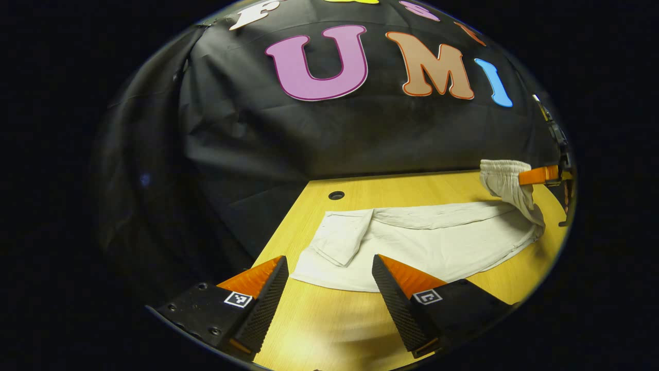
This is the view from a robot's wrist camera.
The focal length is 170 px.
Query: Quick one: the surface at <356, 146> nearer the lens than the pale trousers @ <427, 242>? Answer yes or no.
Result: No
